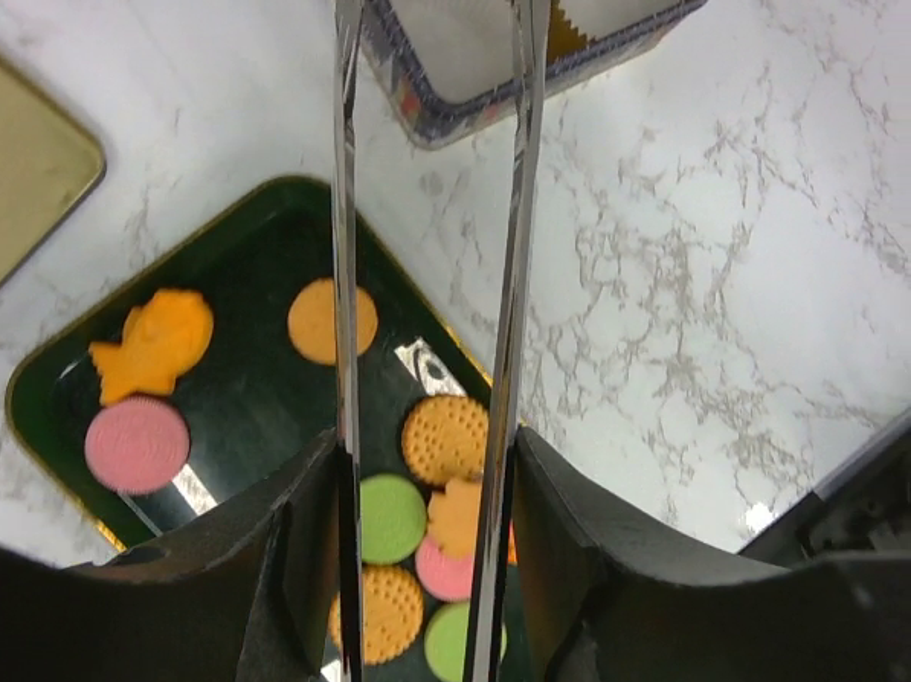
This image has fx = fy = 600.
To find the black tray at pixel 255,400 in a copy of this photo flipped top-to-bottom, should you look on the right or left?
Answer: left
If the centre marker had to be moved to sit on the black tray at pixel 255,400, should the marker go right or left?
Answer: left
